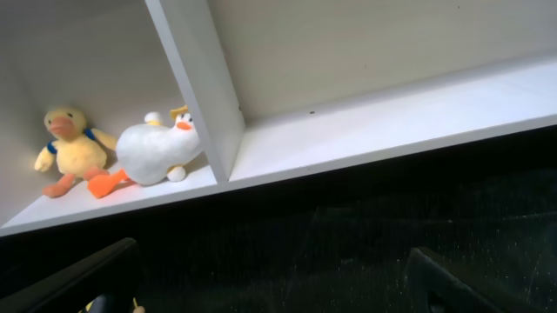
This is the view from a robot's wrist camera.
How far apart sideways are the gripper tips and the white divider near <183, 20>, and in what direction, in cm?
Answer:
Roughly 10.2 cm to the left for the white divider near <183, 20>.
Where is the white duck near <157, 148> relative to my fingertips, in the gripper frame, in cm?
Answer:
The TCP reaches the white duck near <157, 148> after a tool-frame translation of 14.5 cm to the left, 7.4 cm down and 22.5 cm forward.
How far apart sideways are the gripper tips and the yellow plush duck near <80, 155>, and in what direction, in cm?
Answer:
Roughly 29.3 cm to the left for the yellow plush duck near <80, 155>.
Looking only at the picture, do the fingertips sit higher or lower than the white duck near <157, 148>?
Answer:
The fingertips are lower in the picture.
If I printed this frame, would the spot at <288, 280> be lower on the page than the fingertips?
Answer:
Yes.
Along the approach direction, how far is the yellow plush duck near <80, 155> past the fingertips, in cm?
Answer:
That'd be 28.9 cm.
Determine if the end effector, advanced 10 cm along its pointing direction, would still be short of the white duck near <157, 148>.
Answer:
Yes.
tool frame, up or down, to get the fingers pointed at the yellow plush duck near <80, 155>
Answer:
To aim directly at the yellow plush duck near <80, 155>, the end effector must shift, in its own frame, down.
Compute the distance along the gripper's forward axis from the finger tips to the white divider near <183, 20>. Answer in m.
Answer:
That'd be 0.250 m.
